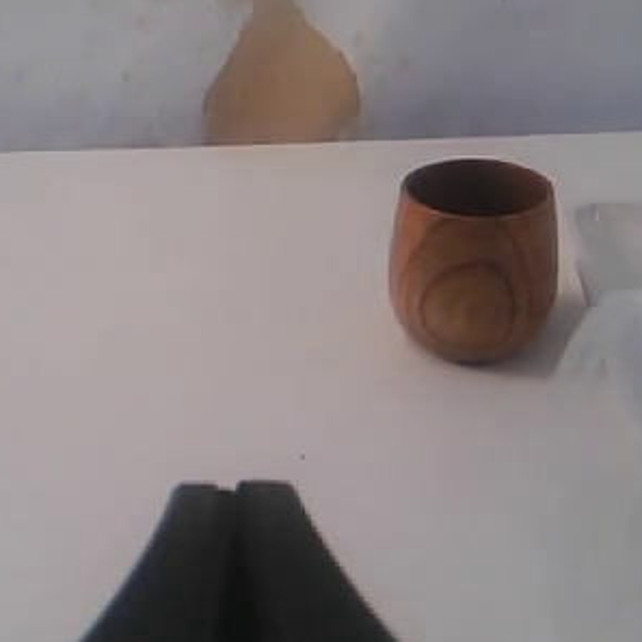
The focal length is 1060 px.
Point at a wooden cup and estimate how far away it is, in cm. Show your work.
Location: (474, 241)
Edges: (390, 260), (556, 260)
Apparent size = 556 − 390 = 166 px
Real size ≈ 6.1 cm
Depth = focal length × real size / apparent size = 1060 × 6.1 / 166 = 39.0 cm
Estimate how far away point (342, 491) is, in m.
0.35
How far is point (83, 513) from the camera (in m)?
0.34
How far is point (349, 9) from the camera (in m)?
0.61
